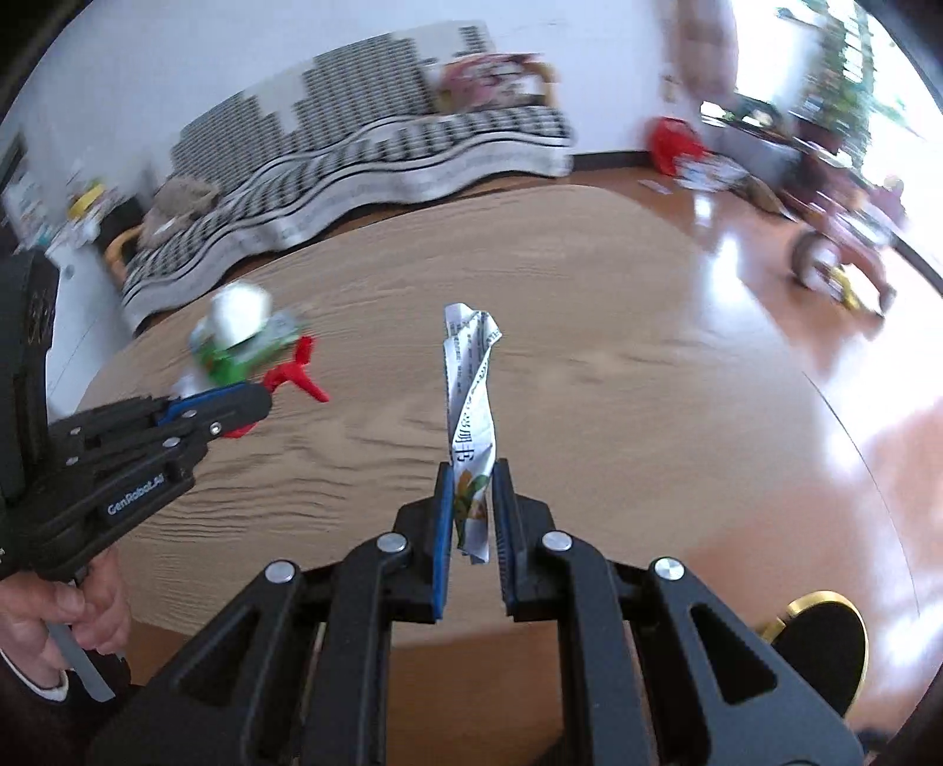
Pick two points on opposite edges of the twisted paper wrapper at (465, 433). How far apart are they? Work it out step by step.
Real size: about 1.6 cm
Edges: (448, 433), (494, 435)
Size in the image = sqrt((494 - 448)^2 + (435 - 433)^2) = 46 px
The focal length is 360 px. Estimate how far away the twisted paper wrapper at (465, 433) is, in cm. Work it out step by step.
Distance = focal length * real size / size in the image = 360 * 1.6 / 46 = 12.5 cm
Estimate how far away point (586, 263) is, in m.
0.351
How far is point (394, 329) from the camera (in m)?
0.331
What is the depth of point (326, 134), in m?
1.091
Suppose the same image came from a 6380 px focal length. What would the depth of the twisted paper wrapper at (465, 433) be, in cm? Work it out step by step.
Distance = focal length * real size / size in the image = 6380 * 1.6 / 46 = 221.9 cm
